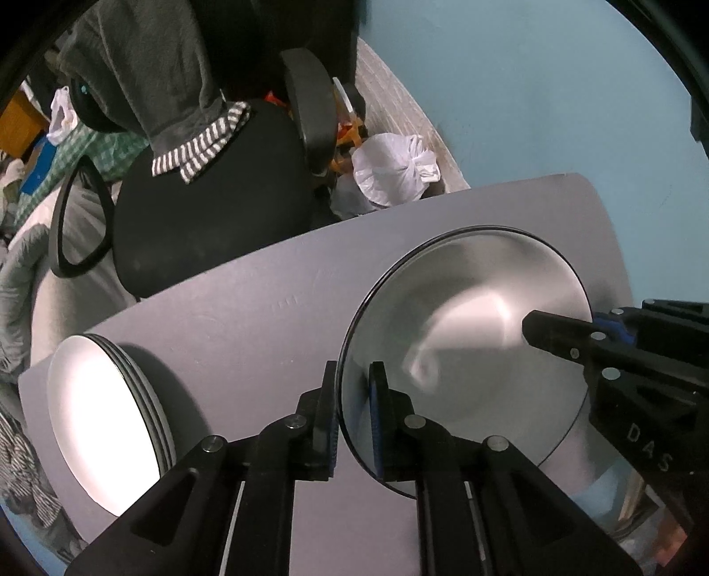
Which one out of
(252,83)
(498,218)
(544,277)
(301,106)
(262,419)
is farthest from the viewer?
(252,83)

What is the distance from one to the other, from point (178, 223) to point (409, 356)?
0.474 metres

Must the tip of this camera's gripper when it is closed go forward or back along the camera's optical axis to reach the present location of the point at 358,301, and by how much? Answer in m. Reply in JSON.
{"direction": "forward", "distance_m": 0.062}

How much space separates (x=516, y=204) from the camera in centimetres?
20.7

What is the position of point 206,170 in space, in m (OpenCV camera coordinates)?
(-0.282, -0.243, 0.428)

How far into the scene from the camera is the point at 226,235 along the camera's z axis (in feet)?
1.361

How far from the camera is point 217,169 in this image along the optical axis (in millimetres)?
428

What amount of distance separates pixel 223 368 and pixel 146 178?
524 mm

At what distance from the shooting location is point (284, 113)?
0.447 metres

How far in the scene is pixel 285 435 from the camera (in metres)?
0.070

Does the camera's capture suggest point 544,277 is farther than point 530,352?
No

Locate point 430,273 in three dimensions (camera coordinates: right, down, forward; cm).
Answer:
(3.5, -1.1, 12.1)

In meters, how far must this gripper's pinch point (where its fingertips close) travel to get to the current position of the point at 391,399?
0.044

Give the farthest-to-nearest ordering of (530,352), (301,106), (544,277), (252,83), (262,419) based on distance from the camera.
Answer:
(252,83), (301,106), (262,419), (530,352), (544,277)

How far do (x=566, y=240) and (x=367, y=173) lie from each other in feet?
1.541

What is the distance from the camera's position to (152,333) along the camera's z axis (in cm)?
18.2

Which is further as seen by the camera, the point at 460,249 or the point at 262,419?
the point at 262,419

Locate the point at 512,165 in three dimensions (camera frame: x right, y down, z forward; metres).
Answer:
(0.264, -0.217, 0.355)

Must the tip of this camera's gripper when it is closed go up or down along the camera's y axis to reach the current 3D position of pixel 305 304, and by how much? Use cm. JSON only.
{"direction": "up", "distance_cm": 2.9}

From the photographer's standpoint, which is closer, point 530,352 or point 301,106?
point 530,352

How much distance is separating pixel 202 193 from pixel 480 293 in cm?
48.9

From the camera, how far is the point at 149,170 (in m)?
0.422

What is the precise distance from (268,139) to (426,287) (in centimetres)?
46.8

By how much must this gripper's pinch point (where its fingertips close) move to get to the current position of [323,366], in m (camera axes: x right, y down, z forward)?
(-0.020, 0.014, 0.055)

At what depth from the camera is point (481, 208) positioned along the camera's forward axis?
205mm

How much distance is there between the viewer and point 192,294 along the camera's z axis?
188mm

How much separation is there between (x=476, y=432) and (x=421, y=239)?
141 mm
